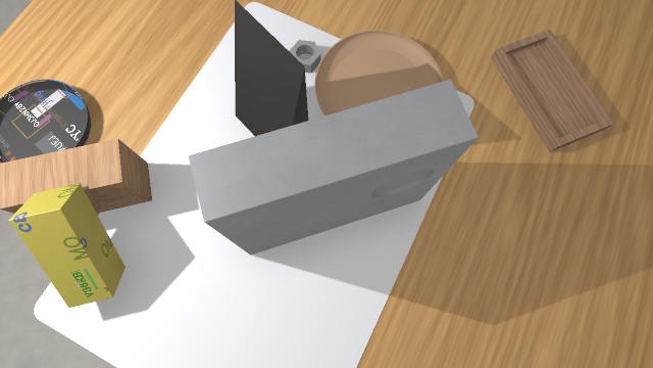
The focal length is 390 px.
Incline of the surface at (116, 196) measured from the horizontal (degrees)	90
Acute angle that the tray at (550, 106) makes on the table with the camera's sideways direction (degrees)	67
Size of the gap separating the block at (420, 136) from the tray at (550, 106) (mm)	157
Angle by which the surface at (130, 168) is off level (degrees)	90
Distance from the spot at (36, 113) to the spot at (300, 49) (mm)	310
